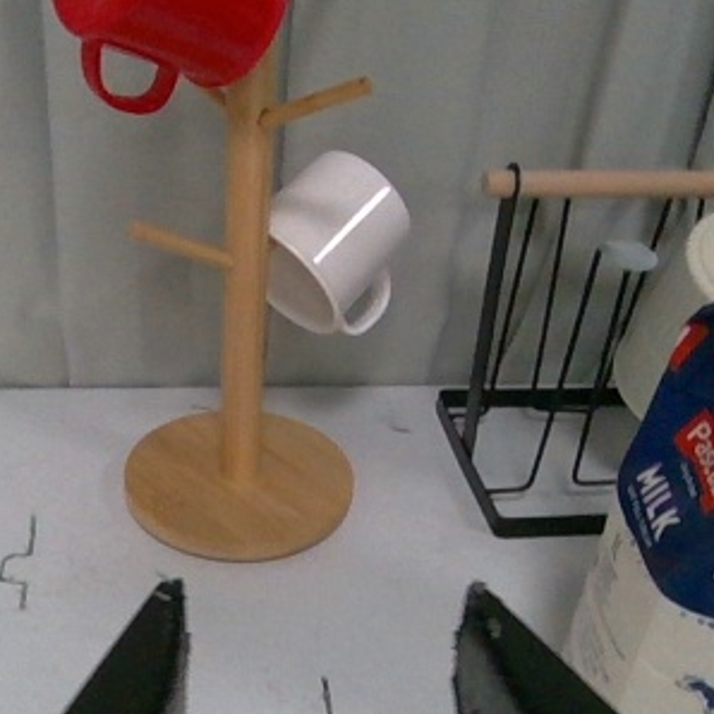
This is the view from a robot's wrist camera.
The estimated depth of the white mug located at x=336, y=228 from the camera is 469 millimetres.
